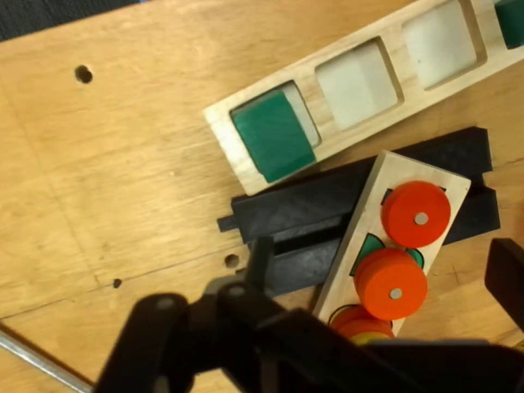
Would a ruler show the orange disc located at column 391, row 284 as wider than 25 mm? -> yes
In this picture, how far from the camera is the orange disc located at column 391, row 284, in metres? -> The orange disc located at column 391, row 284 sits about 0.212 m away.
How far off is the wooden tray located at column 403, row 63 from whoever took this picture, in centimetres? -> 21.9 cm or so.
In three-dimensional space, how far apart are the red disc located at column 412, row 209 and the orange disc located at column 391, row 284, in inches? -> It's about 1.6 in.
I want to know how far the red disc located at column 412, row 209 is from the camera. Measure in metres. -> That's 0.209 m.
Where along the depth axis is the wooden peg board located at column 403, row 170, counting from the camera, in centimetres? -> The wooden peg board located at column 403, row 170 sits about 21.4 cm away.
